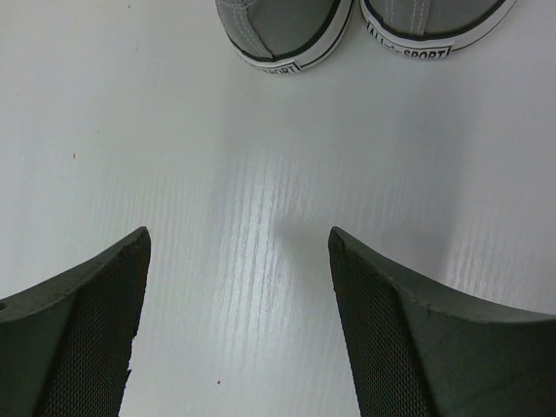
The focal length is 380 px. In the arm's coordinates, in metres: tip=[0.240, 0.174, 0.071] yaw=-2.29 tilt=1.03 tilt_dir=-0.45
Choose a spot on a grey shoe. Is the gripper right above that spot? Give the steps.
Grey shoe: pixel (284, 0)
Where the gripper would land: (283, 233)
Offset right in the image ≈ 0.022 m
Offset up in the image ≈ 0.092 m
Image right, in the arm's axes = (cos(yaw), sin(yaw)) = (cos(-2.29), sin(-2.29)) = (-0.659, -0.752)
Image up, in the arm's axes = (-sin(yaw), cos(yaw)) = (0.752, -0.659)
Move = offset right · image right + offset up · image up = 0.022 · (-0.659, -0.752) + 0.092 · (0.752, -0.659) = (0.055, -0.077) m
New position = tip + move = (0.240, 0.174) + (0.055, -0.077) = (0.295, 0.097) m
Length of the move = √(0.055² + (-0.077)²) = 0.095 m
Lined up (within 0.02 m)? 0.095 ≥ 0.02, so no
